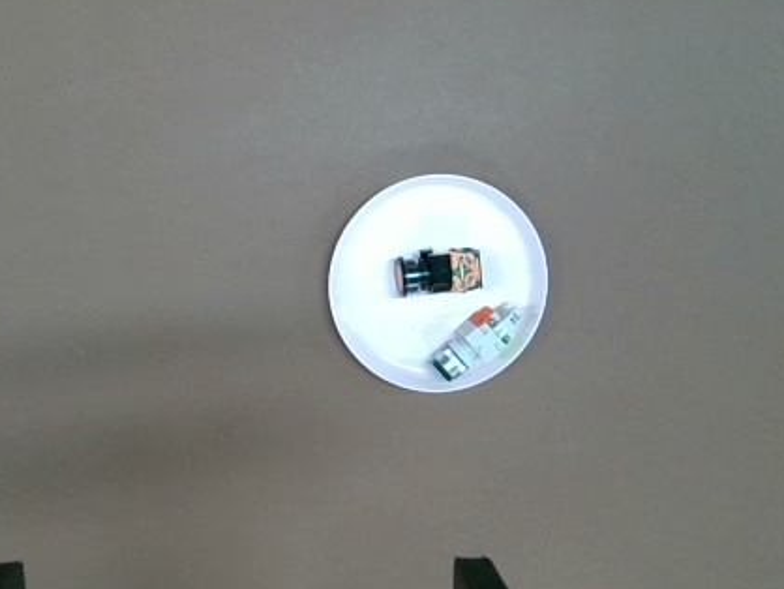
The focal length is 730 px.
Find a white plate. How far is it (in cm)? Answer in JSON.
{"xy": [392, 332], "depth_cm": 63.1}
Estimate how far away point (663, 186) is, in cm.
61.8
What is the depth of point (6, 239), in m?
0.63
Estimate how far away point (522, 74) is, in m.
0.61
